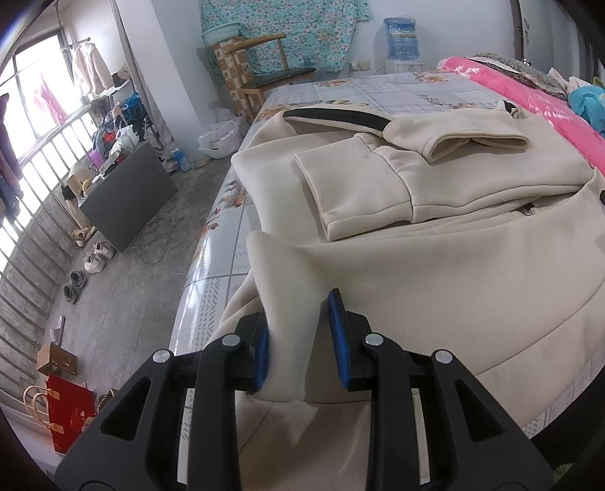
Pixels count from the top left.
Input: Could you figure out which of pixel (174, 251) and the beige jacket @ (435, 272) is farther away?
Output: Pixel (174, 251)
Input: If you measured straight from the bed @ (408, 88) to pixel (414, 256) with a ruler, what would you get?
Output: ~468 mm
Input: How far from the camera would you say the floor @ (125, 294) is?
Output: ~852 mm
